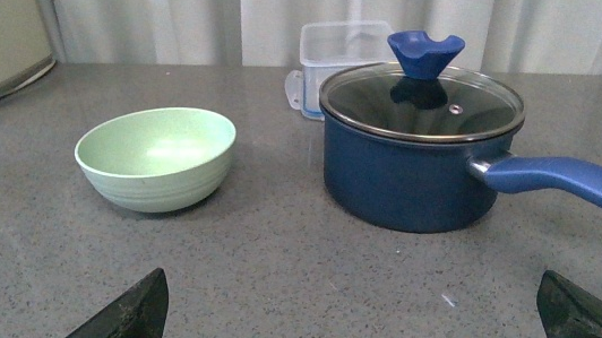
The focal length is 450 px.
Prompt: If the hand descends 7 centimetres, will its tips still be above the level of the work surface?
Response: Yes

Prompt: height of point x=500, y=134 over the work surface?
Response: 8.8 centimetres

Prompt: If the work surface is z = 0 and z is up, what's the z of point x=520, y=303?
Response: 0.0 centimetres

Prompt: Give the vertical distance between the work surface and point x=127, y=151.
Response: 3.1 centimetres

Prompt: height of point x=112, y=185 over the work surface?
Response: 4.6 centimetres

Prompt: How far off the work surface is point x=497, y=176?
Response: 7.2 centimetres

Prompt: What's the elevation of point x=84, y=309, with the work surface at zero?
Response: 0.0 centimetres

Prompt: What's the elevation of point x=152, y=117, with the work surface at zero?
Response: 5.2 centimetres

